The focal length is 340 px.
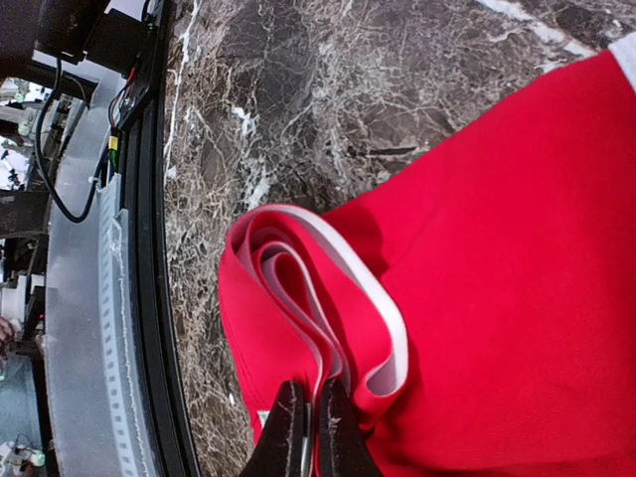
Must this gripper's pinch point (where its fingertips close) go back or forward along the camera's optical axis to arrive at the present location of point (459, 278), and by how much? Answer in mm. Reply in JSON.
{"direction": "back", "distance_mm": 17}

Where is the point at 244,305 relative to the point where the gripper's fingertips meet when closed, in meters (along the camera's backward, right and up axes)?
(-0.008, -0.020, 0.032)

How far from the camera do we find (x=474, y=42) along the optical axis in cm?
9.3

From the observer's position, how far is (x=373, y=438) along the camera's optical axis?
0.083 metres

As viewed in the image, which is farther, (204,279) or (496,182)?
(204,279)

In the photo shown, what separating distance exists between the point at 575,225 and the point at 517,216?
1.5cm

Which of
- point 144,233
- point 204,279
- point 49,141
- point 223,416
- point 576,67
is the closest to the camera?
point 576,67

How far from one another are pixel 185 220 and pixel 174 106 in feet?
0.346

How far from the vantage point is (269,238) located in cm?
10.7

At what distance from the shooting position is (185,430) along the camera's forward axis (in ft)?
0.512

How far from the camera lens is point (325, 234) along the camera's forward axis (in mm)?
97

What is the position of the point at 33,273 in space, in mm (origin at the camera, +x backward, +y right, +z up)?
(-579, -607, -77)

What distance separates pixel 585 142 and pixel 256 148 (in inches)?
5.16

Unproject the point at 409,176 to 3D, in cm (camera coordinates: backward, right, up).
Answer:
(-9.4, 2.9, 1.8)

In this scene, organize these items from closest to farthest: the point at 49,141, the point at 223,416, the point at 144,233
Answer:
1. the point at 223,416
2. the point at 144,233
3. the point at 49,141

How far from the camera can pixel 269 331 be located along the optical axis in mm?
96

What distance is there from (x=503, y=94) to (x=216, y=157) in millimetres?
141

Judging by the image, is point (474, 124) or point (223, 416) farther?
point (223, 416)

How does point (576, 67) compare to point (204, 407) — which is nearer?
point (576, 67)

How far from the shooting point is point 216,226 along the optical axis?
0.163 m

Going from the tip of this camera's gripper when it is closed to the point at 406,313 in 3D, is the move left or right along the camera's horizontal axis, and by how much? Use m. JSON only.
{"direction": "right", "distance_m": 0.025}

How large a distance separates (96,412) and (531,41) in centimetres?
38.5

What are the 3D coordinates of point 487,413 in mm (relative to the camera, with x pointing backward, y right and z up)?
(-67, 43, -42)

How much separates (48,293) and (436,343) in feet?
2.134

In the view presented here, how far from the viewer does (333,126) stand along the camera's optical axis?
126mm

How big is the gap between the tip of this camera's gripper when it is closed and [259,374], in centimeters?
1.9

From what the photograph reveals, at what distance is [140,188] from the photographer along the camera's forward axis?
0.239 metres
